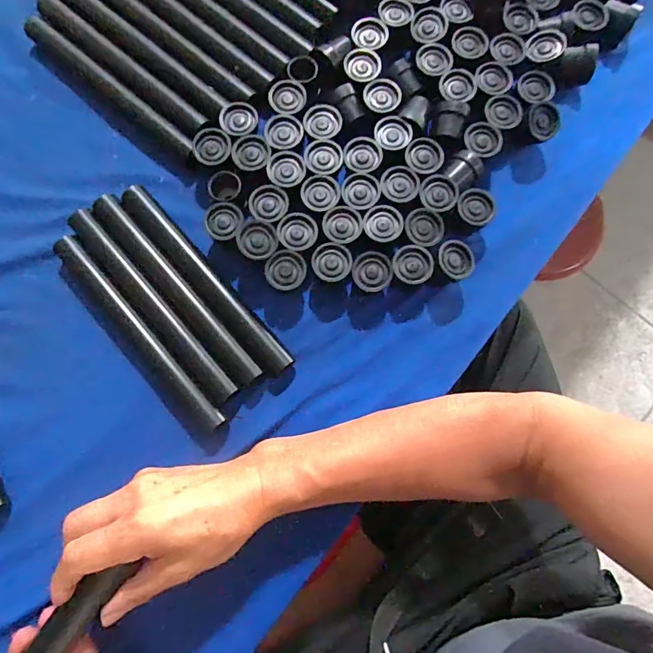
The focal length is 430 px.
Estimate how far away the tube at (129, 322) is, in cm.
37.9
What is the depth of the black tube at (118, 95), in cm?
42.1
